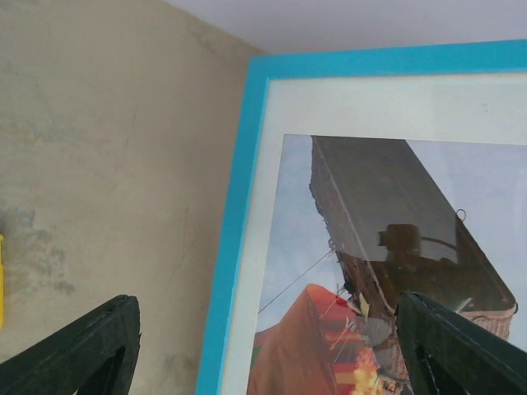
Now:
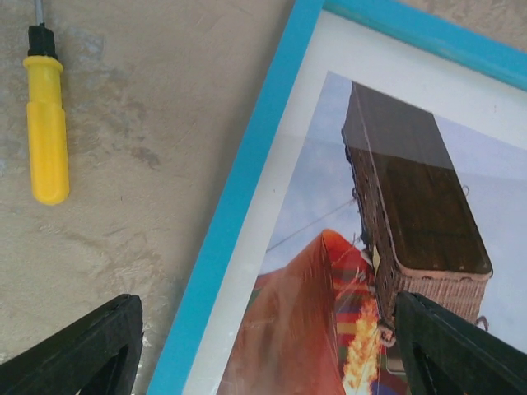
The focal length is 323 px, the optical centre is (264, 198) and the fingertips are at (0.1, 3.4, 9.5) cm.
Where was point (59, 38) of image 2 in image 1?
[1, 216]
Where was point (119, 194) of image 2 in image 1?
[43, 318]
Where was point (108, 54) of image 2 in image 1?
[37, 221]
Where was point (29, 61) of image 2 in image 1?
out of view
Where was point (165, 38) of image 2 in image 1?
[79, 203]
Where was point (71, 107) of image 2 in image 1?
[8, 261]
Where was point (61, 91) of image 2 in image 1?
[1, 251]
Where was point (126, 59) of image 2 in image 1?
[50, 222]
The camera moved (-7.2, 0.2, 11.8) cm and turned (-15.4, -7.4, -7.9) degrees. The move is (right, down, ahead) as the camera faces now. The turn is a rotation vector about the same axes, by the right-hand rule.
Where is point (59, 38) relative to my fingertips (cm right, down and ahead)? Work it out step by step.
Same point in image 1: (1, 216)
Lens distortion: small
Corrected for the turn = (1, 216) rotated by (15.4, 7.4, 7.9) degrees = (62, 99)
Shift in y = 99 − 38 = 61 px
Pixels from centre = 99 − 198 = -99 px
Depth = (focal length × move down − pixels from centre × move ahead) / shift = (323 × 0.2 − (-99) × 11.8) / 61 = (64.6 − (-1168.2)) / 61 = 1232.8 / 61 = 20.2 cm
Right of the camera ≈ -13.0 cm
Down from the camera ≈ -10.2 cm
From the fingertips = (right, down, depth) − fingertips = (-13.0, -10.2, 20.2) − (0.1, 3.4, 9.5) = (-13.1, -13.6, 10.7) cm
Between the fingers? no
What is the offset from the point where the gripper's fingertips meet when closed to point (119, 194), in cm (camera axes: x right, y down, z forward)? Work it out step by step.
Same point in image 1: (43, 318)
Lens distortion: small, but the point shifts too little to triangulate reliably
Depth by eye ≈ 20.1 cm
Right of the camera = (x − centre x) × depth / focal length = (119 − 264) × 20.1 / 323 = -9.0 cm
Down from the camera = (y − centre y) × depth / focal length = (194 − 198) × 20.1 / 323 = -0.2 cm
From the fingertips = (right, down, depth) − fingertips = (-9.0, -0.2, 20.1) − (0.1, 3.4, 9.5) = (-9.1, -3.6, 10.6) cm
Between the fingers? no
